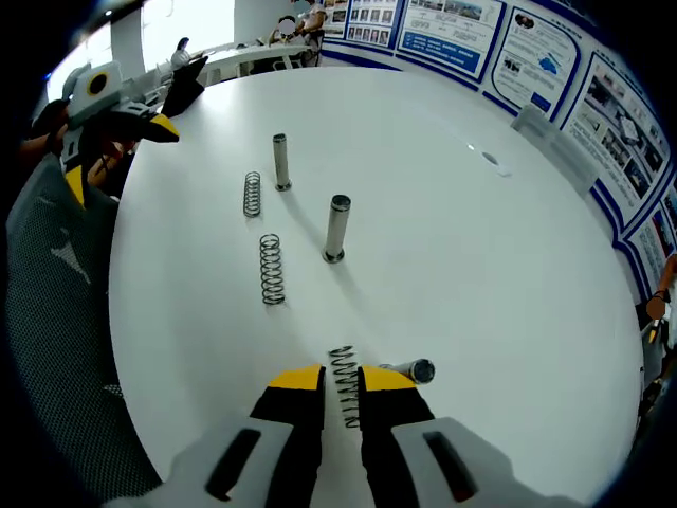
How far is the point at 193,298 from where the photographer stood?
13.9 cm

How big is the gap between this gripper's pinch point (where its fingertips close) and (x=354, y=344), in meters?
0.016

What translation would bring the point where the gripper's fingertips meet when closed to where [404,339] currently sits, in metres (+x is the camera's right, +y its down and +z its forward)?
(0.039, -0.009, 0.019)

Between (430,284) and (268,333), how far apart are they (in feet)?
0.415

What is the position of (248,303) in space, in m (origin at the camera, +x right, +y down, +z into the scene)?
(-0.066, 0.029, 0.144)

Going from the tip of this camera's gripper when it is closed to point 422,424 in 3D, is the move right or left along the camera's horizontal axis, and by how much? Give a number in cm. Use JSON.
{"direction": "right", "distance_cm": 2.2}

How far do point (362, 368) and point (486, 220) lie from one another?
22.4 centimetres

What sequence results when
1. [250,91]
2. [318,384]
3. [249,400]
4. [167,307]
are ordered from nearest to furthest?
[318,384], [249,400], [167,307], [250,91]

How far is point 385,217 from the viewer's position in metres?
0.199

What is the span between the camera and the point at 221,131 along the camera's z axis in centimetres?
26.3

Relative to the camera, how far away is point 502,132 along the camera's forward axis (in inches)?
18.92

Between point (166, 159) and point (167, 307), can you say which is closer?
point (167, 307)

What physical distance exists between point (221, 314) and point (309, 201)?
12.3cm

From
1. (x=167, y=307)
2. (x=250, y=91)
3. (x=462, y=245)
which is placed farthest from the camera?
(x=250, y=91)

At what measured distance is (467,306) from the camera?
16.2 centimetres

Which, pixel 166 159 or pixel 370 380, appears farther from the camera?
pixel 166 159

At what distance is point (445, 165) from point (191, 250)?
32.0 centimetres

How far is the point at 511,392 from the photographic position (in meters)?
0.124

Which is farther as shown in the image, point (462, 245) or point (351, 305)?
point (462, 245)

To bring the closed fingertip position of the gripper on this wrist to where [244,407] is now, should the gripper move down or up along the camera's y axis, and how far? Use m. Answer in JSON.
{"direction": "down", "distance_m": 0.029}

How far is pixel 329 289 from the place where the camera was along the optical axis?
0.515ft

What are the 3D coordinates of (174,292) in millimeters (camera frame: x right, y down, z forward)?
(-133, 24, 138)

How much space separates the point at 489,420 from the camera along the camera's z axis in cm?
11.2

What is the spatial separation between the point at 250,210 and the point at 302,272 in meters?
0.080

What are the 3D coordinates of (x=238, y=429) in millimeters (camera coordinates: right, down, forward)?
(-30, 47, 45)

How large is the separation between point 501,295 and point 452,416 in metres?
0.120

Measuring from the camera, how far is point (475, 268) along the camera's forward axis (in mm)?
183
